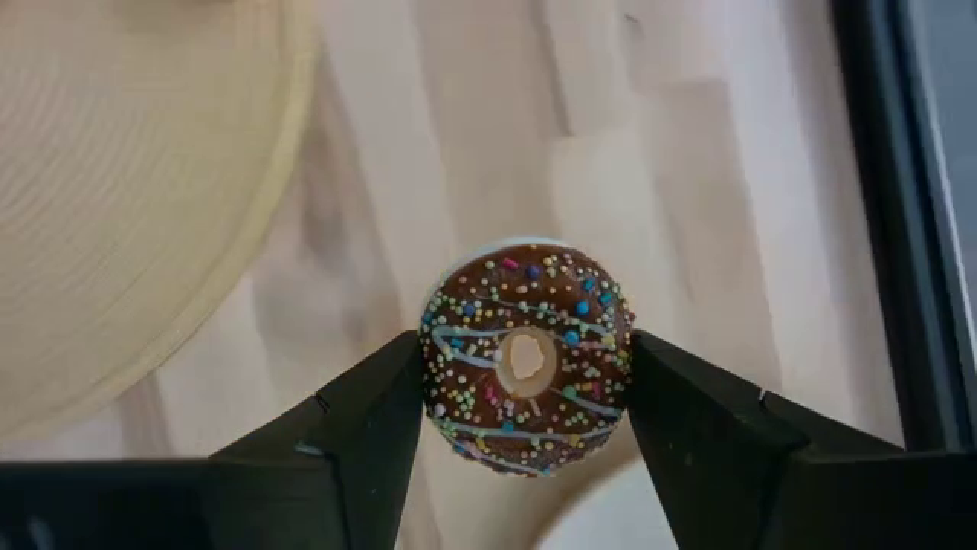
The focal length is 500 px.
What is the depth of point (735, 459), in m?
0.07
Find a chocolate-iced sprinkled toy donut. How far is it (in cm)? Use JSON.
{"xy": [527, 320], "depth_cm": 9.5}
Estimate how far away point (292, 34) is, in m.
0.20
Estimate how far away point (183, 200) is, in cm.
20.0
